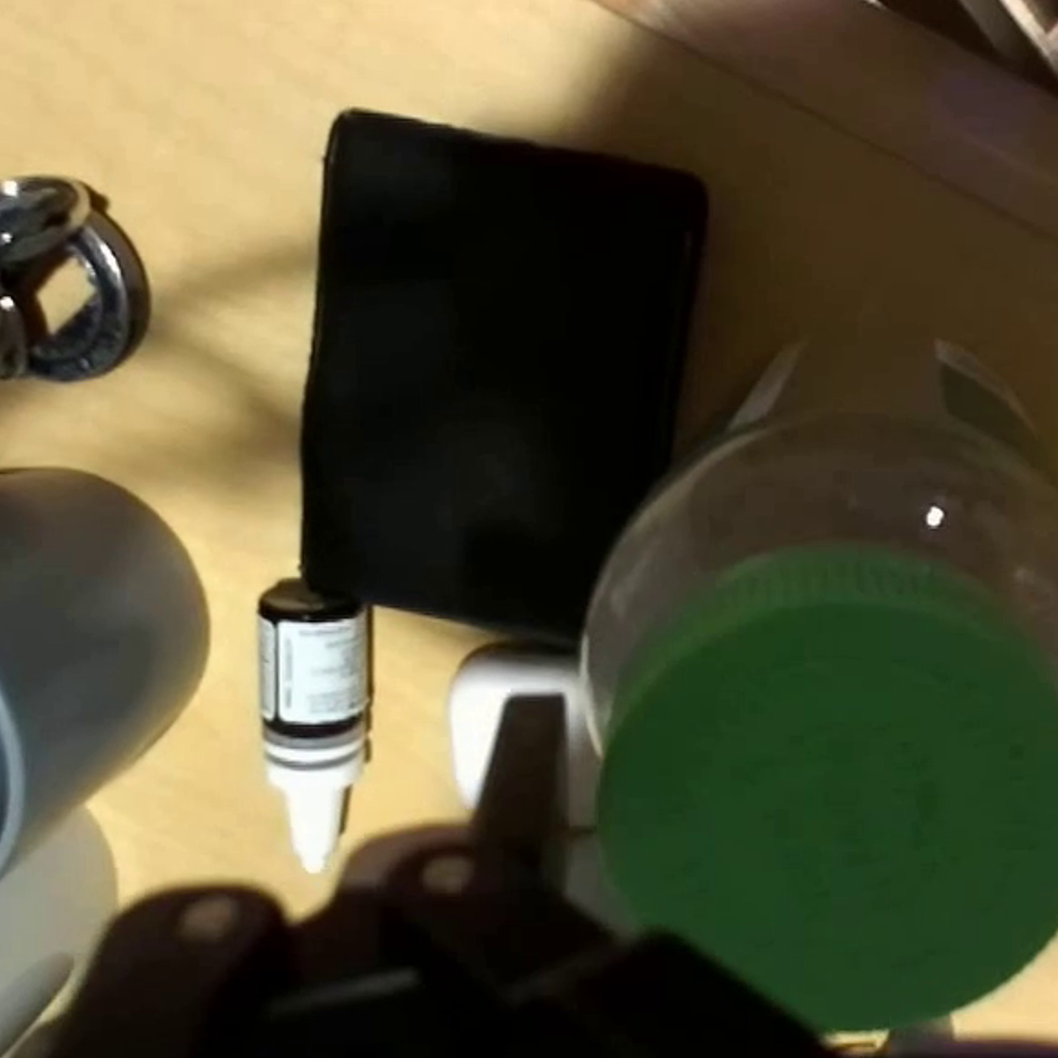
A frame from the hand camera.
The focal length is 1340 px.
Operator: If the photo were rotated 180 degrees, which side of the bottle near (312, 623) would the lid near (848, 775) be on, right or left?
Robot: left
Operator: From the camera's view, which of the two is not the leftmost: the black wallet near (506, 266) or the lid near (848, 775)?
Robot: the lid
Operator: Moving sideways at a steady speed, the bottle near (312, 623) would exit the picture quickest by heading which way, right or left?
Robot: left
Operator: Which is nearer to bumping into the bottom border of the picture: the bottle near (312, 623) or the black wallet near (506, 266)?
Robot: the bottle
Operator: Cutting a taut straight cable from the camera to each object, which object, the lid near (848, 775) or the black wallet near (506, 266), gets the shorter cable?
Robot: the lid
